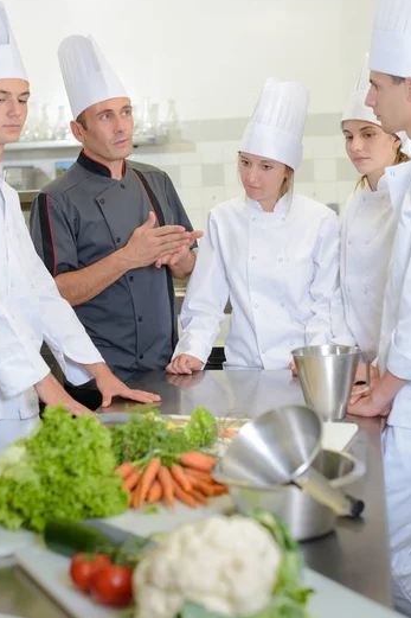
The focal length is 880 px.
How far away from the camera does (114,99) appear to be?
306 cm

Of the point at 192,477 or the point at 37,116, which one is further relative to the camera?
the point at 37,116

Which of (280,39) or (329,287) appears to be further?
(280,39)

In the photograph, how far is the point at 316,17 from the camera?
5060 mm

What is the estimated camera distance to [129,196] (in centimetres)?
315

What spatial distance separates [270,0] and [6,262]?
11.0ft

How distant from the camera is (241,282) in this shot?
2903 mm

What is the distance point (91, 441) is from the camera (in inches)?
58.3

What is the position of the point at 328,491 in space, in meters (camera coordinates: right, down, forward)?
(0.19, 0.28, 1.34)

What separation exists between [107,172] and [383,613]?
2.28 meters

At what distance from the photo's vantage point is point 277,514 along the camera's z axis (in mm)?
1297

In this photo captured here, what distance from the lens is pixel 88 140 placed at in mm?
3084

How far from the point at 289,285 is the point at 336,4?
2.80 metres

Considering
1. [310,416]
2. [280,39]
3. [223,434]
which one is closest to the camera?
[310,416]

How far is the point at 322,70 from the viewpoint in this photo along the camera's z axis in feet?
16.6

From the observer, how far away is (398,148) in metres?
2.71

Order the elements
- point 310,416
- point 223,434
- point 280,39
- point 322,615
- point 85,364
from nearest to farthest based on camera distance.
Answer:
point 322,615, point 310,416, point 223,434, point 85,364, point 280,39

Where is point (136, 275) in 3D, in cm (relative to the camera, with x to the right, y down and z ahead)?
(-24, -12, 307)

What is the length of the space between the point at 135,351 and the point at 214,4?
2857mm

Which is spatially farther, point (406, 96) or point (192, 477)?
point (406, 96)

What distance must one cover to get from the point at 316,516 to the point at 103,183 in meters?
2.02

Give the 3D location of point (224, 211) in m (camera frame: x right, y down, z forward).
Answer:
(0.06, -0.33, 3.00)

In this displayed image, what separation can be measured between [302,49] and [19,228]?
308 cm
